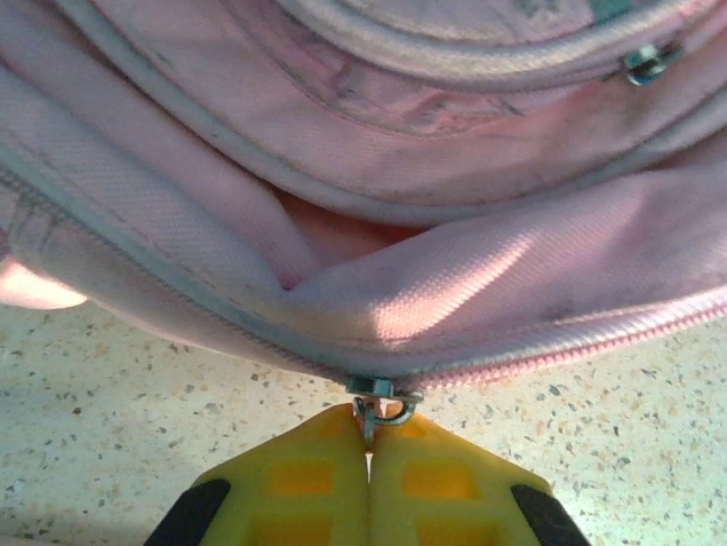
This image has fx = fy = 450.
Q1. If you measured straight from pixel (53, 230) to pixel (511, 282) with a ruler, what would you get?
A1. My estimate is 3.3 inches.

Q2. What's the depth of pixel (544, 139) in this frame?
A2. About 3.8 inches.

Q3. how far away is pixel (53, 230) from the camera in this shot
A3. Roughly 3.2 inches.

